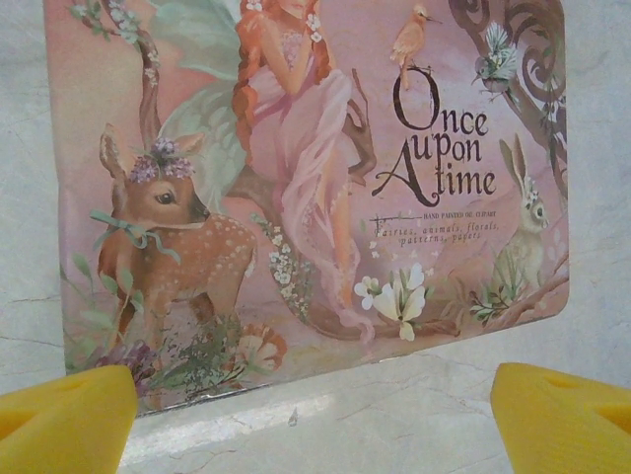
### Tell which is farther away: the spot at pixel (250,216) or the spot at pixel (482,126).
The spot at pixel (482,126)

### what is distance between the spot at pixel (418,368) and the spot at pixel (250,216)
~20.5 cm

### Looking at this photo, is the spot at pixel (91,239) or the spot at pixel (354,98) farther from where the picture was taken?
The spot at pixel (354,98)

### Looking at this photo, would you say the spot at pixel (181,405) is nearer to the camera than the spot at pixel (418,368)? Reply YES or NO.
YES

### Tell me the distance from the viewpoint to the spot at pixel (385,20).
~15.8 cm

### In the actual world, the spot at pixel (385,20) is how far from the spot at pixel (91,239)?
~13.9 cm

